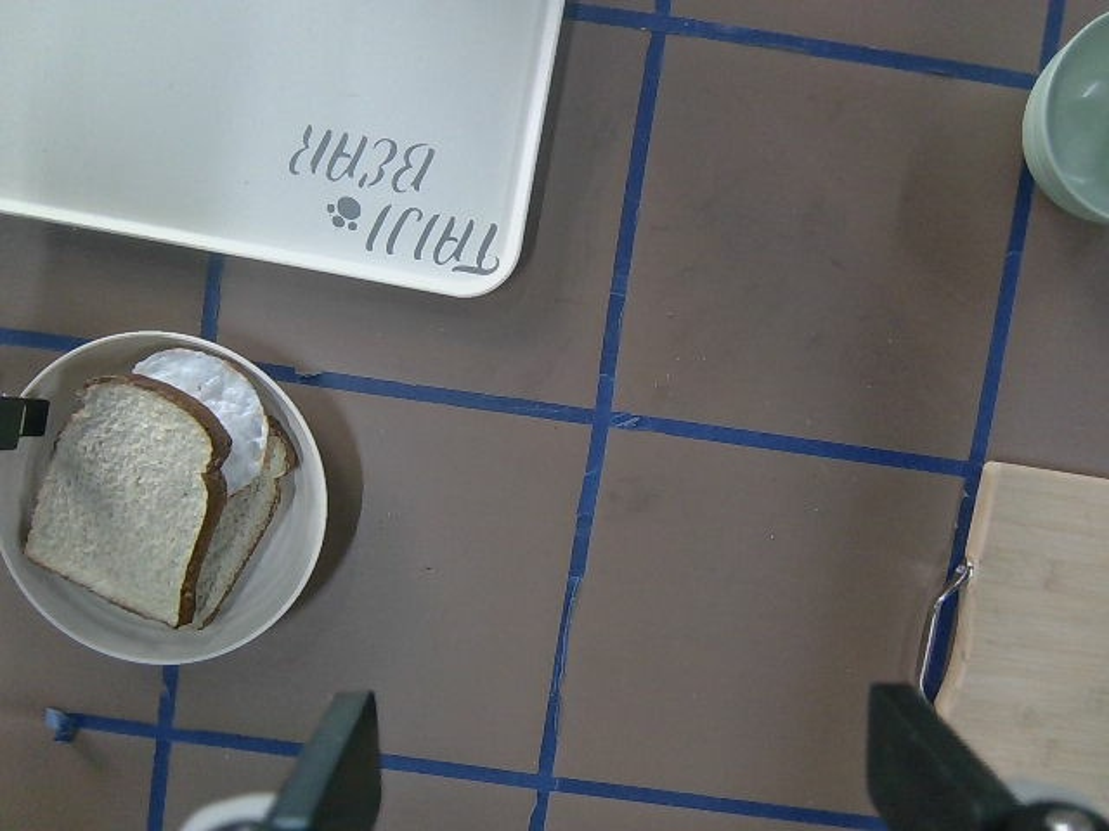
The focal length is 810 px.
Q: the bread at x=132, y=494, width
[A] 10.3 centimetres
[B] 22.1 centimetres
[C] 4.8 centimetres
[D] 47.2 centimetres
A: A
